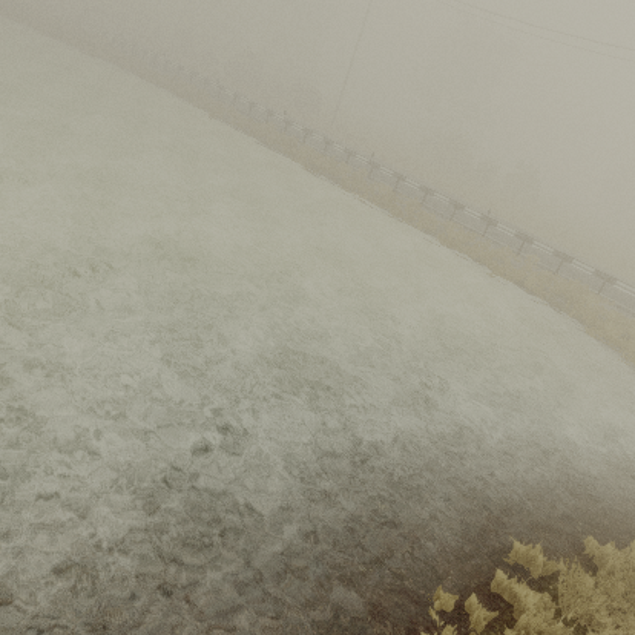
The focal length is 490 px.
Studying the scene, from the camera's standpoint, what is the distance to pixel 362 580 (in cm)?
530

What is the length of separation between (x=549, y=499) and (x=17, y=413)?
796 centimetres

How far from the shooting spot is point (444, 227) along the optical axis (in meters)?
23.5

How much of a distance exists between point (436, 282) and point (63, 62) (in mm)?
30886

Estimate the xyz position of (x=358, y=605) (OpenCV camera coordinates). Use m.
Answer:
(0.45, 3.13, 5.01)

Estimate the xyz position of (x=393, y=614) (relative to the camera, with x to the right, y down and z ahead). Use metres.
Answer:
(0.83, 3.24, 5.01)

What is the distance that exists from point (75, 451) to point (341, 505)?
3392 millimetres

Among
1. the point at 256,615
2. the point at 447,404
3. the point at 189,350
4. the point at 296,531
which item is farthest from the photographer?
the point at 447,404

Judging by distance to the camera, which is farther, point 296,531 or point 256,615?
point 296,531

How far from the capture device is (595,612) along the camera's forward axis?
17.9 feet

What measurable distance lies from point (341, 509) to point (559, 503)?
3941 mm

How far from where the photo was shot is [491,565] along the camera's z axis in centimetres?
600

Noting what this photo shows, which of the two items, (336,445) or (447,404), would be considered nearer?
(336,445)

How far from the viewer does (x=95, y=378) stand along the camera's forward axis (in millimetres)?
7405

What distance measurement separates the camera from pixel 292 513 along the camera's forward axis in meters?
5.95

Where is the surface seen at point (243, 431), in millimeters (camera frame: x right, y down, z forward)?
(-1083, 1705, 7135)

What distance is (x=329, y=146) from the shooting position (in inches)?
1329

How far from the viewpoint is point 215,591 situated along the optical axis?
4756 mm

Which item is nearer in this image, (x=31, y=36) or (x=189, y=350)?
(x=189, y=350)

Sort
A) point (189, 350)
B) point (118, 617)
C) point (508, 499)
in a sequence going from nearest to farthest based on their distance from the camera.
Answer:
point (118, 617)
point (508, 499)
point (189, 350)
